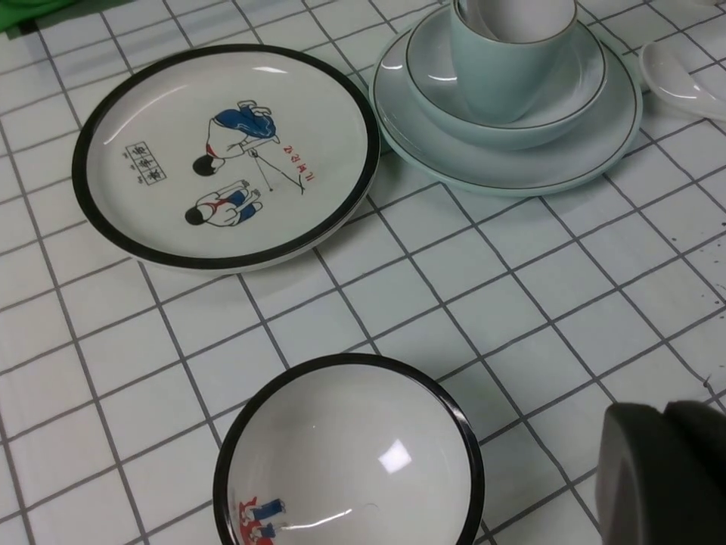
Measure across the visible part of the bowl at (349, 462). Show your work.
Physical size ≈ 11.3 cm
Opposite edges: (220, 449), (479, 449)
Apparent size = 479 - 220 = 259 px
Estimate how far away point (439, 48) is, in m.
0.490
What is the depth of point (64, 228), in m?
0.424
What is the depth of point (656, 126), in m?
0.477
